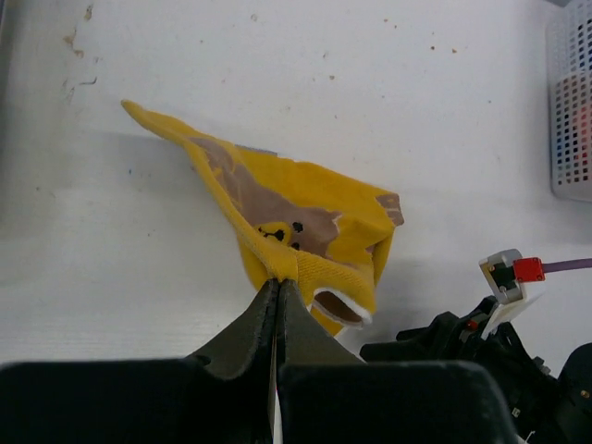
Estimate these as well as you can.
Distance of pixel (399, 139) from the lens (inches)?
17.8 in.

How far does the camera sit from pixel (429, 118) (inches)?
18.5 in.

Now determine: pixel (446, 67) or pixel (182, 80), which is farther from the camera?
Pixel (446, 67).

